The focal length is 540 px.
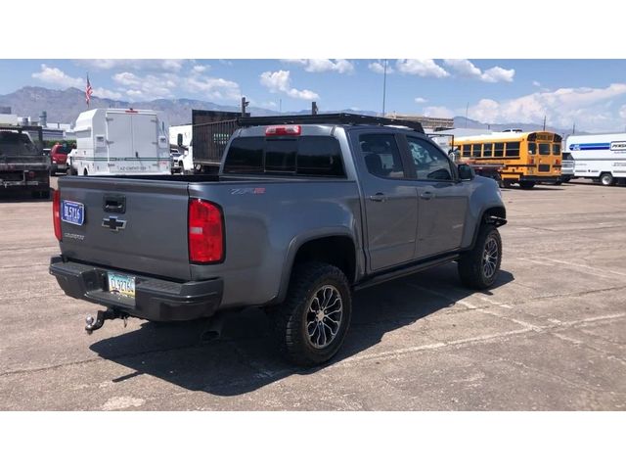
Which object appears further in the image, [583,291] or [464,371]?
[583,291]

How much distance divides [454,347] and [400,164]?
71.3 inches

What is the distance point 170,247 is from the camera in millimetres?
3555

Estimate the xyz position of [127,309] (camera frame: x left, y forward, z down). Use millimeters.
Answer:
(1285, 3713, 519)

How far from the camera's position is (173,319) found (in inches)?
138

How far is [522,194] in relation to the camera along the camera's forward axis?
81.0 ft

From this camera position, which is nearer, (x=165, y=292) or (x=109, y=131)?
(x=165, y=292)

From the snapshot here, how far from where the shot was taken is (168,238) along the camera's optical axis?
140 inches

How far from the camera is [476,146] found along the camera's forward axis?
29547 mm

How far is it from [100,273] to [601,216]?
15.9 metres

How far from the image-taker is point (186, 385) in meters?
3.94

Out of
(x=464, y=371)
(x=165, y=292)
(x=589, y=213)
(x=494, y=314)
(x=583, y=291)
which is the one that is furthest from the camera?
(x=589, y=213)

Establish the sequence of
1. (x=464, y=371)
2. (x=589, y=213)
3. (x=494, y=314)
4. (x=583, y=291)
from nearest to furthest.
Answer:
(x=464, y=371)
(x=494, y=314)
(x=583, y=291)
(x=589, y=213)

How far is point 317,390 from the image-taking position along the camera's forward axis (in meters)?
3.86

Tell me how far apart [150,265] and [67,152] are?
2939 cm

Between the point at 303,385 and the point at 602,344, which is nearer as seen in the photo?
the point at 303,385

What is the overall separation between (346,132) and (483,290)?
10.4 ft

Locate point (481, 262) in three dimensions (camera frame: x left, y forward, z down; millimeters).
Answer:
(-2078, 6598, 343)

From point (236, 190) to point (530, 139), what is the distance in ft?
84.0

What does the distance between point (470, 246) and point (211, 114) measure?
738 inches

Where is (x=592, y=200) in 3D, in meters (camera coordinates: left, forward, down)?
(-11.63, 22.31, -1.45)

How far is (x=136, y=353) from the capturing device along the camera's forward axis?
453 cm

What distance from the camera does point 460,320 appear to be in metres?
5.56
